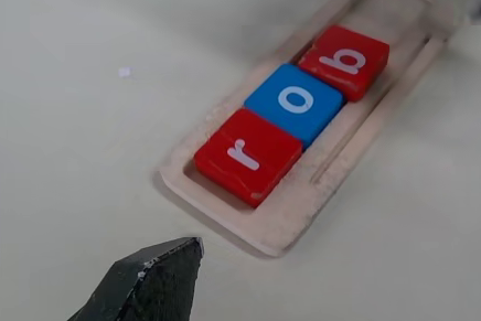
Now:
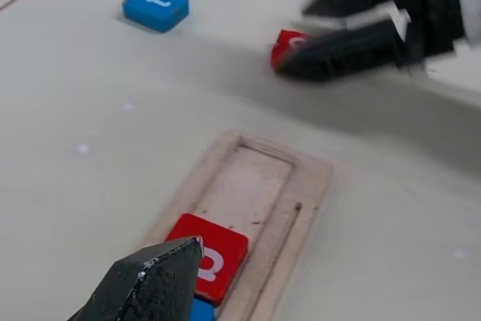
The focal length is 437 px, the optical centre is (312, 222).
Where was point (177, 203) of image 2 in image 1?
[319, 17]
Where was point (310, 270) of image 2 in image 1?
[430, 90]
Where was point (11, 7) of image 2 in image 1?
out of view
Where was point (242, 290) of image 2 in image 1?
[367, 92]
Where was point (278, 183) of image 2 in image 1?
[412, 16]
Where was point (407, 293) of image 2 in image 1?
out of view
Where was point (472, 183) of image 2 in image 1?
out of view
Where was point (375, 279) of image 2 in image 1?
out of view
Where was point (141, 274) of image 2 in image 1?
on the gripper
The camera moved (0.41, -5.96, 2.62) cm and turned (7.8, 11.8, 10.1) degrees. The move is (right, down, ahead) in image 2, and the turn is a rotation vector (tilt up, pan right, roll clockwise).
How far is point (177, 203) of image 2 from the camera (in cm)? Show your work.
Match in image 1: (319, 17)
Lens distortion: small
With the camera's turn undone = (319, 17) rotated by (-7.8, -11.8, -10.1) degrees = (200, 91)
Parallax in y = 91 - 203 = -112 px
Pixels from centre = 91 - 222 = -131 px
Depth = (focal length · move down - pixels from centre · move ahead) / parallax = (437 · (-5.96) - (-131) · 2.62) / (-112) = (-2604.52 - (-343.22)) / (-112) = -2261.3 / (-112) = 20.2 cm
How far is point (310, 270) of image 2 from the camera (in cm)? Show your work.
Match in image 1: (430, 90)
Lens distortion: small
With the camera's turn undone = (430, 90) rotated by (-7.8, -11.8, -10.1) degrees = (317, 146)
Parallax in y = 146 - 270 = -124 px
Pixels from centre = 146 - 222 = -76 px
Depth = (focal length · move down - pixels from centre · move ahead) / parallax = (437 · (-5.96) - (-76) · 2.62) / (-124) = (-2604.52 - (-199.12)) / (-124) = -2405.4 / (-124) = 19.4 cm
